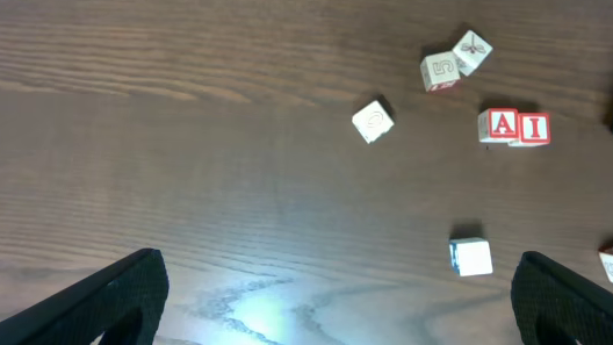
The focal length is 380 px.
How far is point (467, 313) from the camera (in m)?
0.38
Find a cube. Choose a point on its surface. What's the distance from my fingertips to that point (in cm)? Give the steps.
Where the fingertips would meet: pixel (332, 270), depth ≈ 9.5 cm
Cube: pixel (373, 122), depth ≈ 37.5 cm
Forward = object depth - fingertip depth = 37.5 - 9.5 = 28.0 cm
Right of the fingertips ≈ 3.8 cm
Down from the fingertips ≈ -4.8 cm
Distance = √(forward² + right² + down²) = √(28.0² + 3.8² + (-4.8)²) = 28.7 cm
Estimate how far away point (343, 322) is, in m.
0.38
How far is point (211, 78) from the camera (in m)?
0.42
